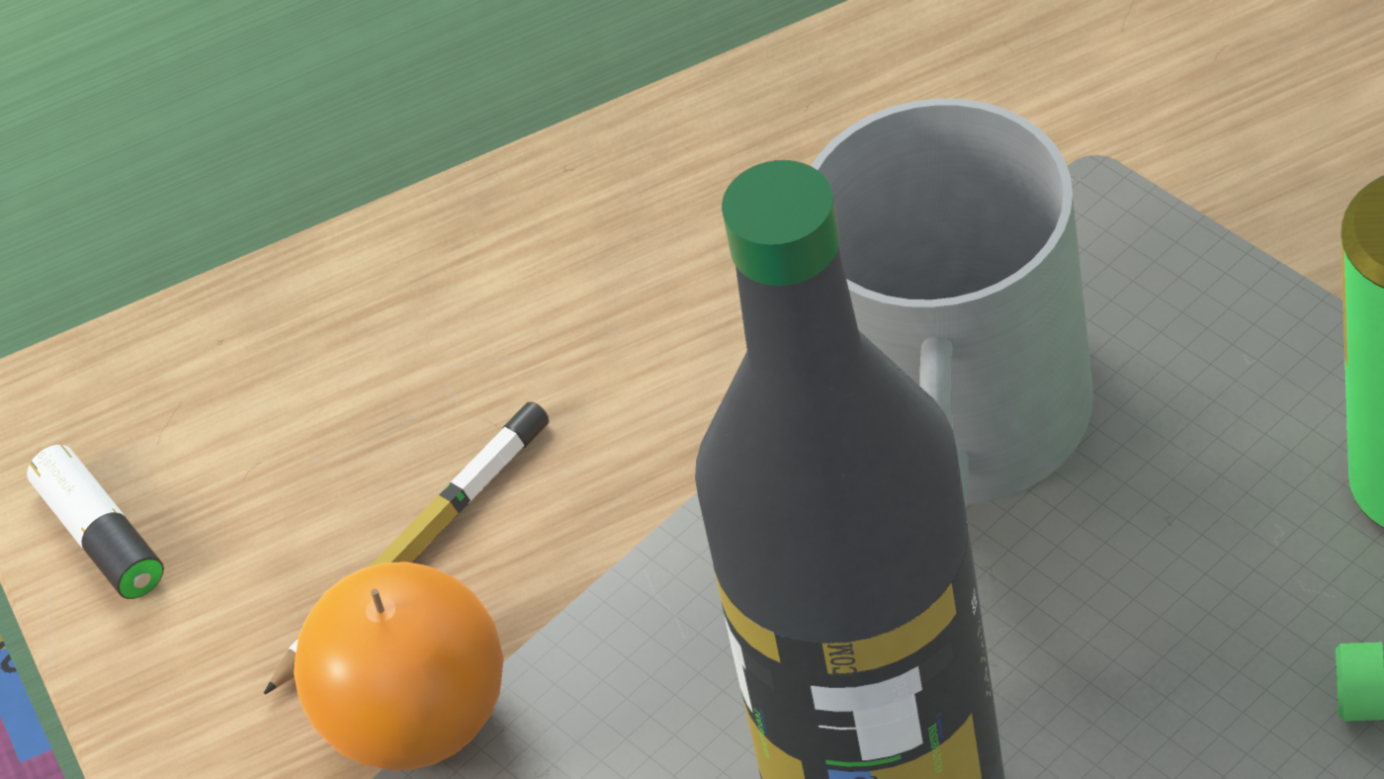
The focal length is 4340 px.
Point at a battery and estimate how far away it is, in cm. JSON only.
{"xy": [95, 522], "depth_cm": 149.2}
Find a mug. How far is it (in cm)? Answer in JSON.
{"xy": [961, 234], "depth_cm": 149.2}
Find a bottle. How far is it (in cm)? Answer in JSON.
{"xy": [837, 520], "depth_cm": 122.0}
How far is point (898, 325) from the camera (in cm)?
139.8
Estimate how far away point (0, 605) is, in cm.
183.1
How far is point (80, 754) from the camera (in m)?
1.454
